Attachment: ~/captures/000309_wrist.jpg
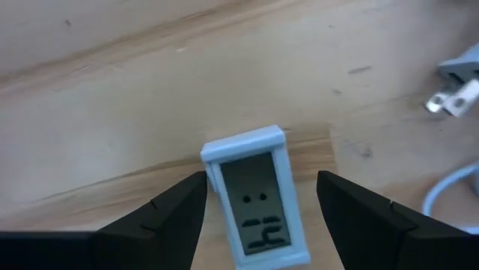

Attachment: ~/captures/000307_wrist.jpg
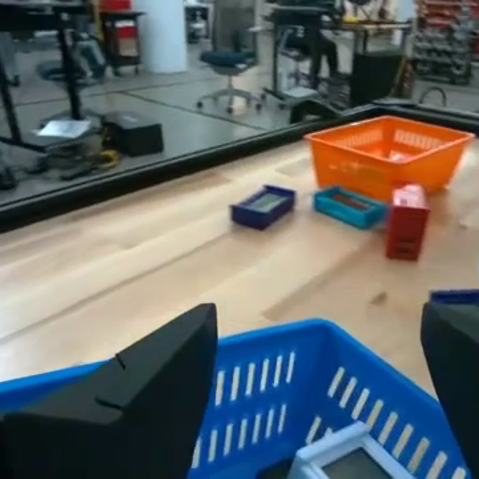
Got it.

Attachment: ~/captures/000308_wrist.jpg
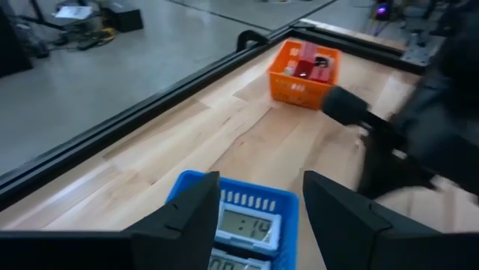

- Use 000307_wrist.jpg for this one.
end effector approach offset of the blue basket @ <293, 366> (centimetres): 5.5
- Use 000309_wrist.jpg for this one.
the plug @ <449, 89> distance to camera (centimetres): 10.0
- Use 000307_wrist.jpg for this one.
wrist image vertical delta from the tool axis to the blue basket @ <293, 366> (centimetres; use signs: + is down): 5.4
